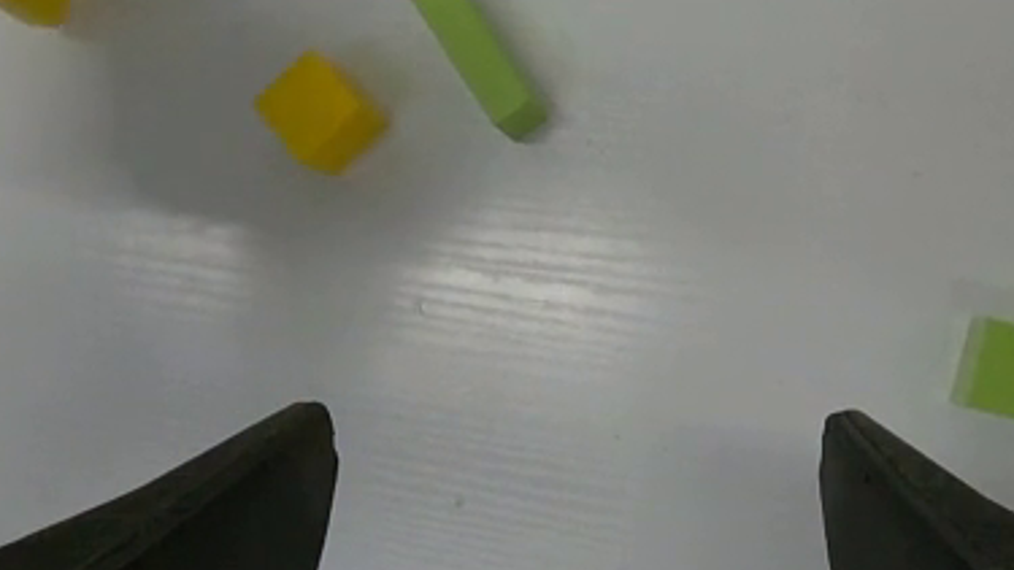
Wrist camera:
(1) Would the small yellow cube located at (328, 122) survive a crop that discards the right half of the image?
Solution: yes
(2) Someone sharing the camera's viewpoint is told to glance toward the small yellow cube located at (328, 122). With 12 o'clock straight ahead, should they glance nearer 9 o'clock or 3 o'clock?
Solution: 9 o'clock
